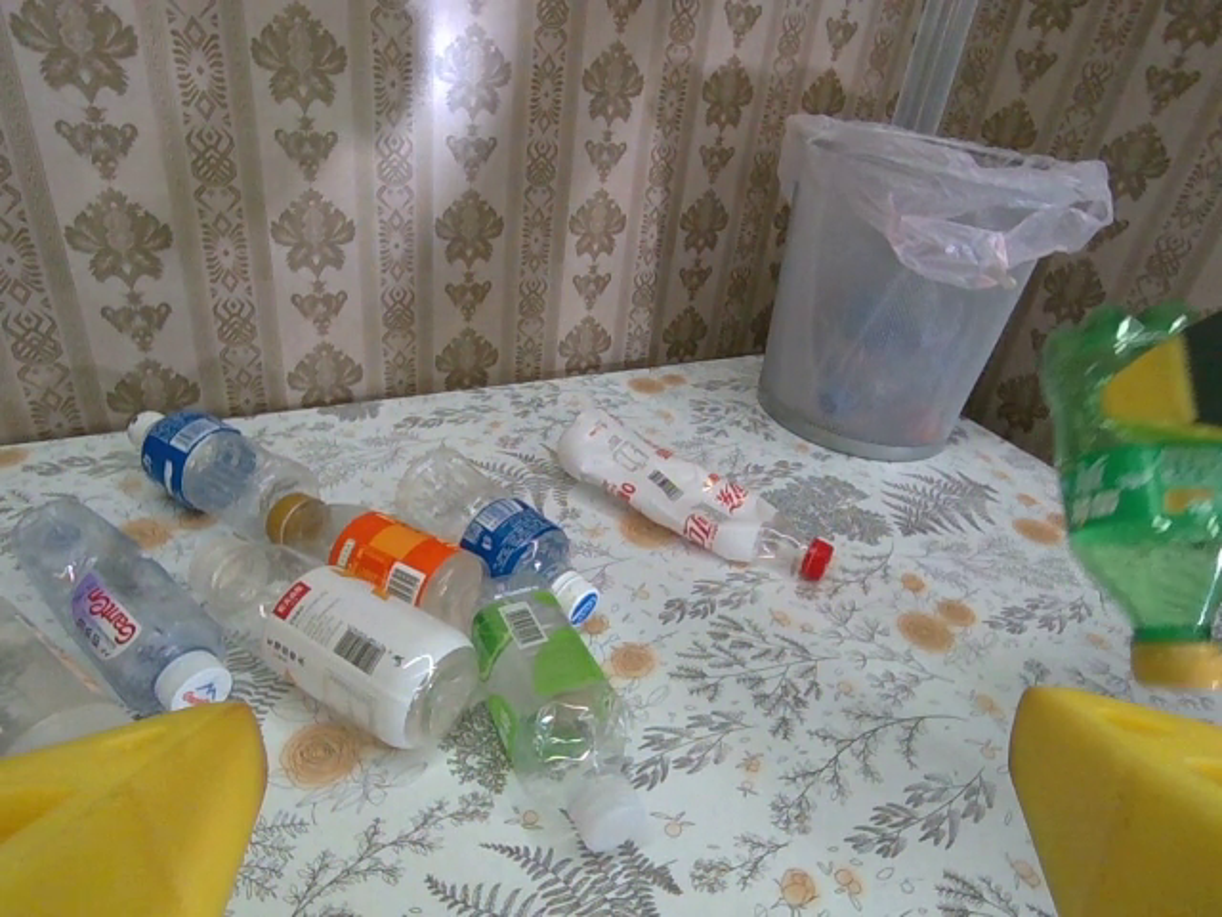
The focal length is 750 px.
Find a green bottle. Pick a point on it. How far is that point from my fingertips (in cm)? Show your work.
Where the fingertips would meet: pixel (631, 732), depth ≈ 9.4 cm
Green bottle: pixel (1140, 480), depth ≈ 29.4 cm
Forward = object depth - fingertip depth = 29.4 - 9.4 = 20.0 cm
Right of the fingertips ≈ 20.7 cm
Down from the fingertips ≈ -2.6 cm
Distance = √(forward² + right² + down²) = √(20.0² + 20.7² + (-2.6)²) = 28.9 cm
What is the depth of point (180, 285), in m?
0.598
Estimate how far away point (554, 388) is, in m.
0.791
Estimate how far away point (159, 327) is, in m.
0.606
